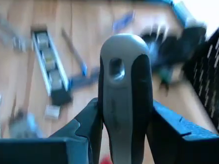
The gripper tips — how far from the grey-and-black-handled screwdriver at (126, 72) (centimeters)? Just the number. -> 3.7
